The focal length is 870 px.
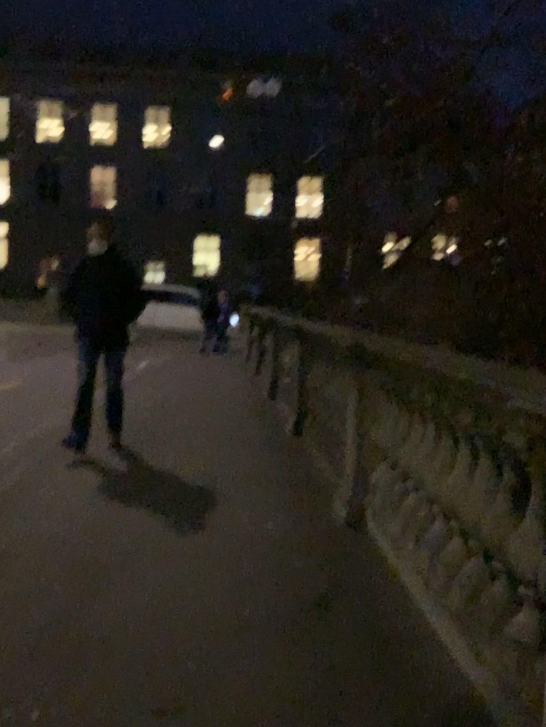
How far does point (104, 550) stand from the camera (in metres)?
4.50

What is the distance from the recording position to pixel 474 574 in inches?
119

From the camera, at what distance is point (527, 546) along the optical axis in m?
2.54

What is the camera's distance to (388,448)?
14.0 feet

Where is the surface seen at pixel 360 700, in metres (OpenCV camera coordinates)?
(0.29, 1.10, 2.80)

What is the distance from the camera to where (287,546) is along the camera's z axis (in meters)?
4.56

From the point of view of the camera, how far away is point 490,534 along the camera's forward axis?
2915mm

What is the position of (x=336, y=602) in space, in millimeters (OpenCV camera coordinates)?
(270, 1027, 3684)

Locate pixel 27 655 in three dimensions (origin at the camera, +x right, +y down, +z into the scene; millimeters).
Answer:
(-909, 1084, 3184)

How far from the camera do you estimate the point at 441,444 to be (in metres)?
3.52

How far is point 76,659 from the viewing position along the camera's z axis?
3.14 metres

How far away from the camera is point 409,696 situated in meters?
2.83
